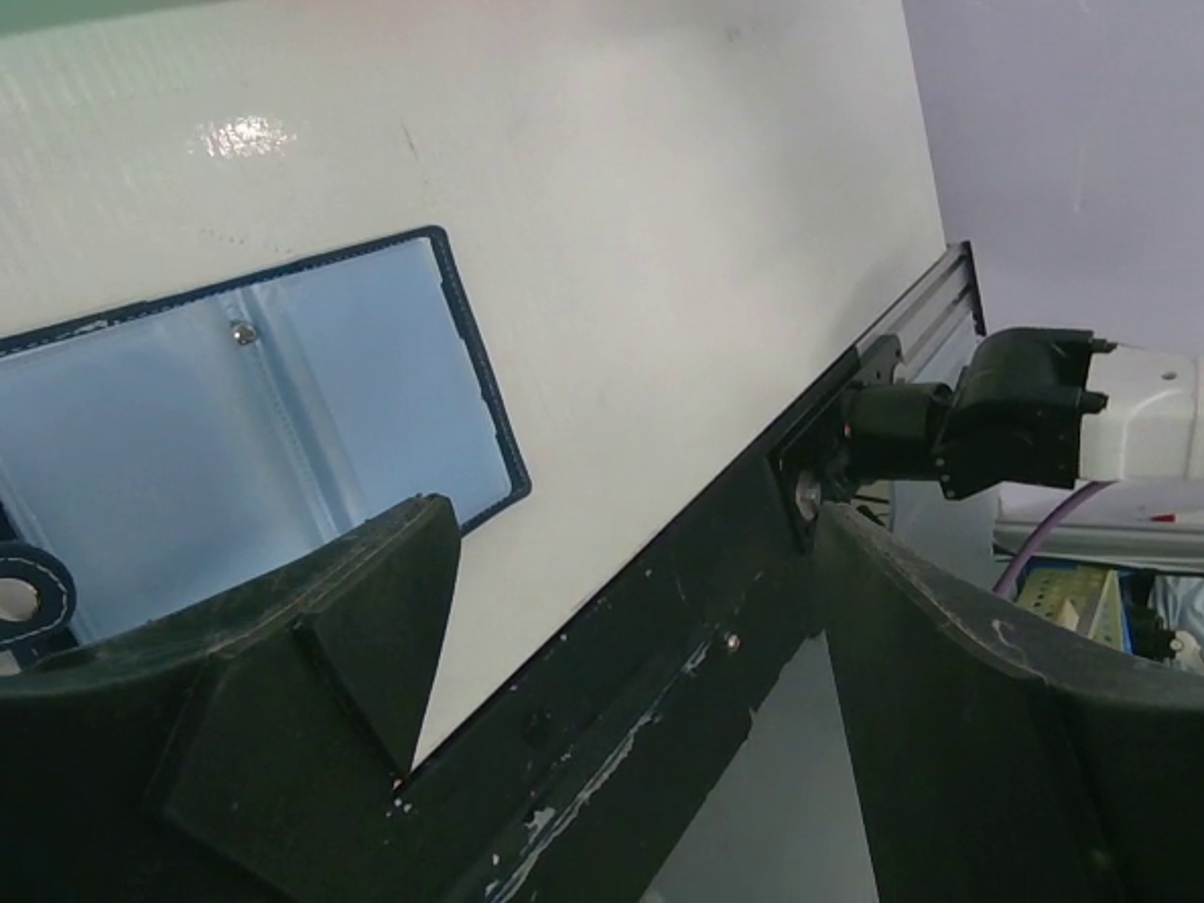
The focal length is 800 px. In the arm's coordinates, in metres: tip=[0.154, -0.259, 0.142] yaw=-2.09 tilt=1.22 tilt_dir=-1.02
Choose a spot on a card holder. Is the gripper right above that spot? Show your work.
Card holder: pixel (195, 437)
Where the gripper would land: (299, 497)
Gap right in the image: about -0.029 m
Gap up in the image: about 0.016 m
Image right, in the arm's axes = (cos(yaw), sin(yaw)) = (cos(-2.09), sin(-2.09)) = (-0.496, -0.868)
Image up, in the arm's axes = (-sin(yaw), cos(yaw)) = (0.868, -0.496)
Move = gap right * image right + gap up * image up = -0.029 * (-0.496, -0.868) + 0.016 * (0.868, -0.496) = (0.028, 0.017) m
Target = tip + move = (0.154, -0.259) + (0.028, 0.017) = (0.182, -0.242) m
Length of the move = sqrt(0.028^2 + 0.017^2) = 0.033 m
Lined up (within 0.02 m)? 0.033 >= 0.02, so no
